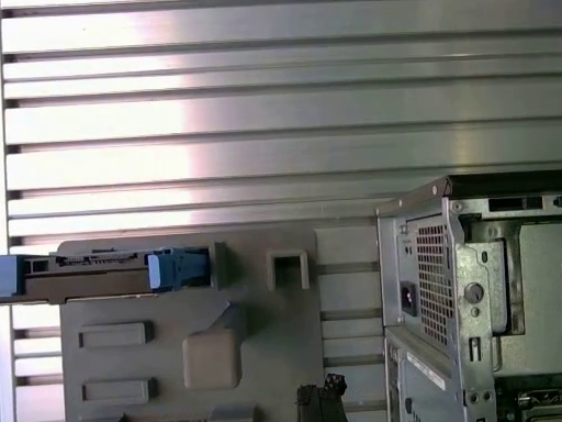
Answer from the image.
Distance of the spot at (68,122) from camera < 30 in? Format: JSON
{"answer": true}
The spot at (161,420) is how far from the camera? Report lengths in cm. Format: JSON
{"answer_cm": 35.5}
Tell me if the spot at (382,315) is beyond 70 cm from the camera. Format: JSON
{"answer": false}
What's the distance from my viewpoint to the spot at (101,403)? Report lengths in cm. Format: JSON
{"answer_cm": 34.6}
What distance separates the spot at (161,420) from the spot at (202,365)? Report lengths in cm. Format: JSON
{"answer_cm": 17.3}
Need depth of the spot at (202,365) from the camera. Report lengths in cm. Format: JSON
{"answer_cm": 22.3}
